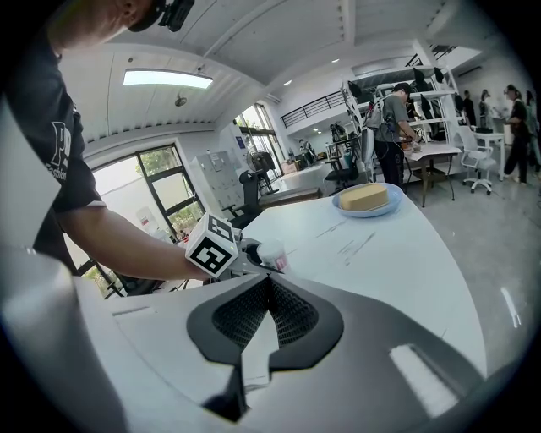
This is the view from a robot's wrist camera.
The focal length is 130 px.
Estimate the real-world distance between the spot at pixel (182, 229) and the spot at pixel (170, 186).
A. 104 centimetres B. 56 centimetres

A

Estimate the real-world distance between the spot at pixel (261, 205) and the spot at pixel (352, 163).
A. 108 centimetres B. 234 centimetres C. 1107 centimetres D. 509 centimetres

B

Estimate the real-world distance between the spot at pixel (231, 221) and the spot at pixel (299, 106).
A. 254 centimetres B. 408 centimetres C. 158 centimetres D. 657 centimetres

D

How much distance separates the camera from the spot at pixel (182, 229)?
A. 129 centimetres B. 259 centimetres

B

